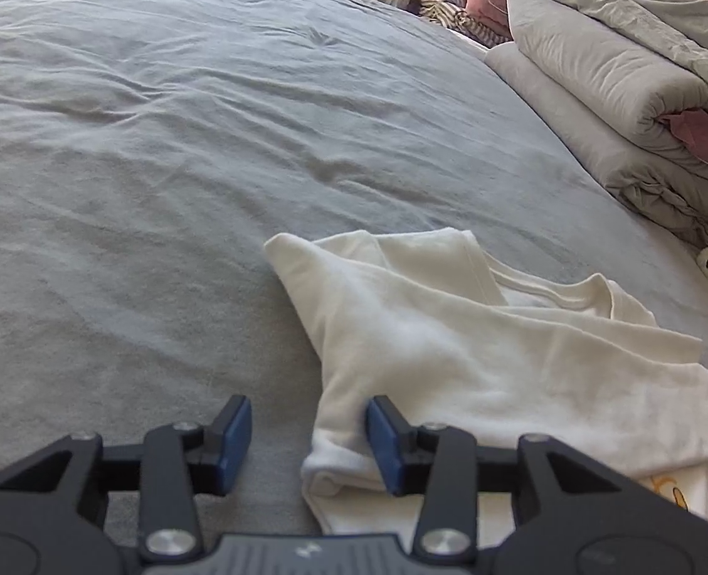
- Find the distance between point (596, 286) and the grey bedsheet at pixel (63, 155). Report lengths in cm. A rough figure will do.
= 38
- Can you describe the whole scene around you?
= You are looking across a wide surface covered by a wrinkled grey sheet, with a partly folded white garment on the right near your open gripper. Further back on the right is a stack of folded, pale grey bedding with a bit of reddish fabric showing. More fabric, some of it striped and some pinkish, is visible at the top edge.
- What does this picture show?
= A white garment lies partly folded on a grey sheet, with your dark gripper in front of it.
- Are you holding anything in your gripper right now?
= Nothing held; jaws are open.
